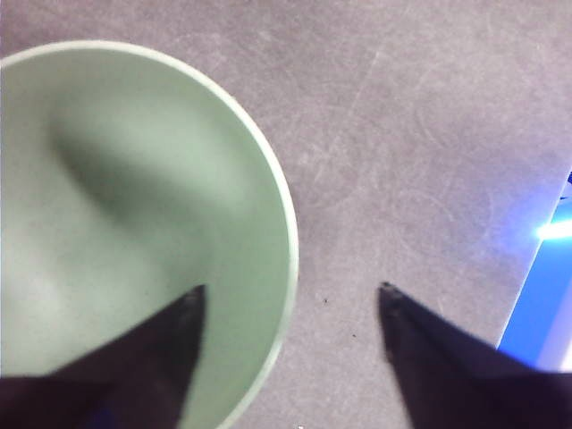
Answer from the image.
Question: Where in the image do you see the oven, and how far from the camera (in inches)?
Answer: no oven in this image

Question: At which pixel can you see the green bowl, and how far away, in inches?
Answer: (135, 206), 9.3 inches

